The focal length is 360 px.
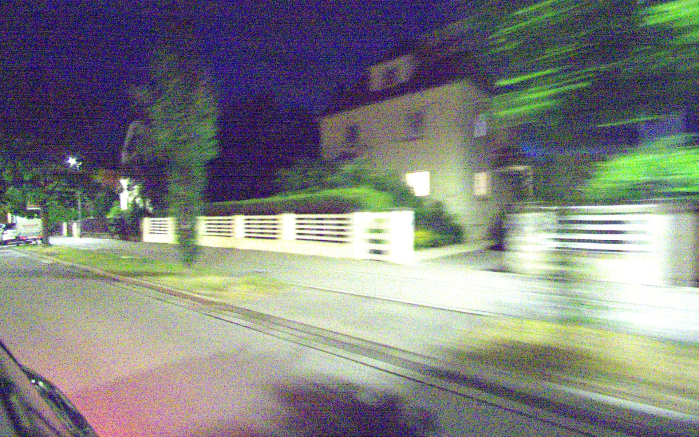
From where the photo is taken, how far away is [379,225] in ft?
33.5

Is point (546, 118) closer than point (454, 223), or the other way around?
point (546, 118)

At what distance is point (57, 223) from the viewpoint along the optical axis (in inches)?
1410

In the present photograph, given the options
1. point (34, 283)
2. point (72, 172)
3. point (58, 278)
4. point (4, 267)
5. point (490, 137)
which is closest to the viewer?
point (34, 283)

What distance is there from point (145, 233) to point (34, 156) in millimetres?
7206

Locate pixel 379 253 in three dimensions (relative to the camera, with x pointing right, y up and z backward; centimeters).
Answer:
(111, -109, -1142)

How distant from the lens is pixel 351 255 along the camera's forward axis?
428 inches

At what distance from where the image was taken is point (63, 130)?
19.1 metres

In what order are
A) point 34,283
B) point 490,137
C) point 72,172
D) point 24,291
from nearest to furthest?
1. point 24,291
2. point 34,283
3. point 490,137
4. point 72,172

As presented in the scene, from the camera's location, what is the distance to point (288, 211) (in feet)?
43.1

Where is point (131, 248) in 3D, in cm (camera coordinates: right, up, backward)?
(-1079, -156, -1843)

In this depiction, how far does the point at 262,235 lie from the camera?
552 inches

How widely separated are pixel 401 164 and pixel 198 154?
38.1 ft

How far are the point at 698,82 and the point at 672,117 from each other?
2.13 ft

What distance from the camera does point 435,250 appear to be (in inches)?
527

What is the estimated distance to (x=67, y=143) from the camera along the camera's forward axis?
18.7m

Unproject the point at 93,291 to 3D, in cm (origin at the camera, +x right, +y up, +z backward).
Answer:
(-561, -162, -815)

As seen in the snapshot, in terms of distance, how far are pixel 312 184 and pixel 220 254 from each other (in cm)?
476

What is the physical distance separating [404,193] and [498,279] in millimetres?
6433

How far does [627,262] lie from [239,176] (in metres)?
19.6

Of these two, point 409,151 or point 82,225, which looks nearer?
point 409,151

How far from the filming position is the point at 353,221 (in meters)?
10.8

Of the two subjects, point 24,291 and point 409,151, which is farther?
point 409,151
